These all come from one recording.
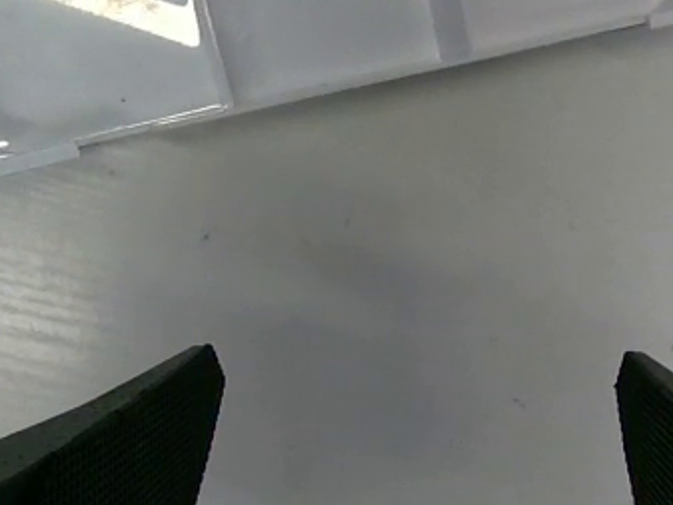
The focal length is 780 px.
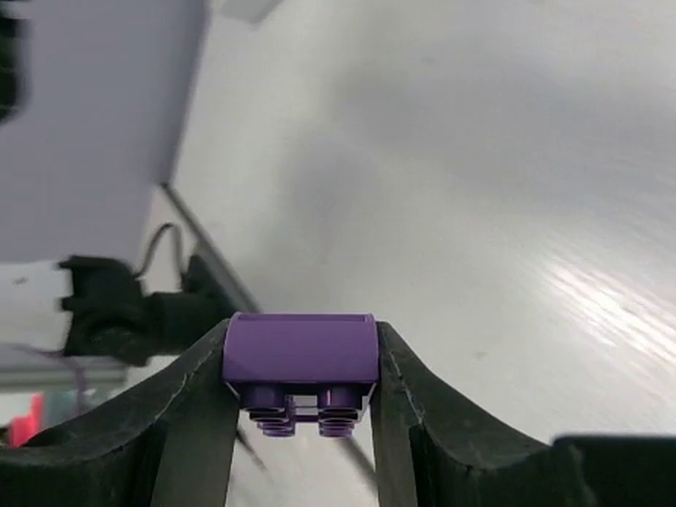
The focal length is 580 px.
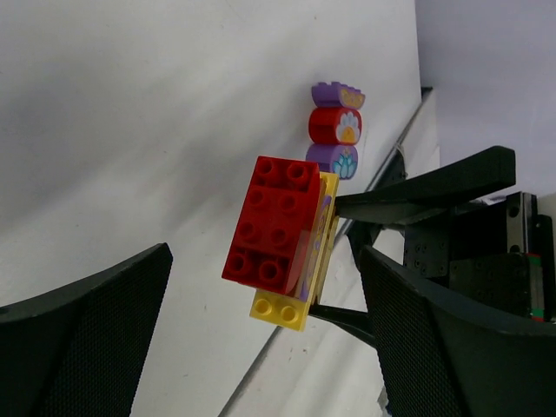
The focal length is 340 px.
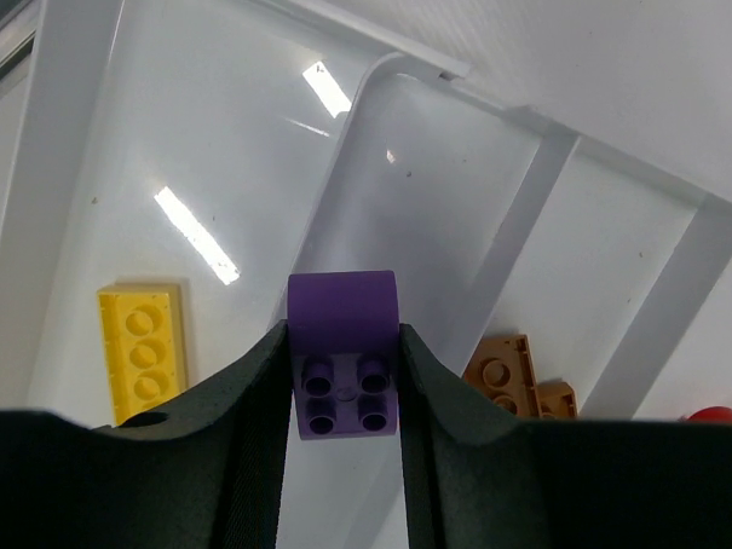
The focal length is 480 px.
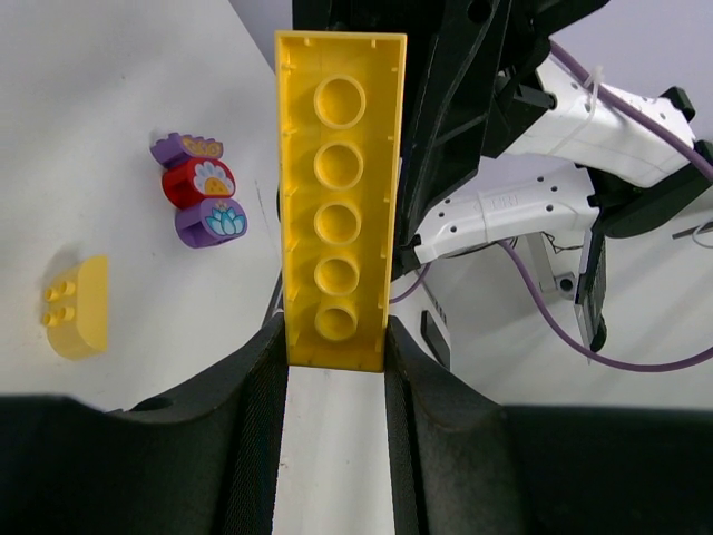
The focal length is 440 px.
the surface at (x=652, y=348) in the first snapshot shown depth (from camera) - 32.7 centimeters.
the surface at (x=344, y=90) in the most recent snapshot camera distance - 11.0 centimeters.
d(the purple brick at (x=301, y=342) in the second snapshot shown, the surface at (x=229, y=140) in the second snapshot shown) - 50.4 centimeters.
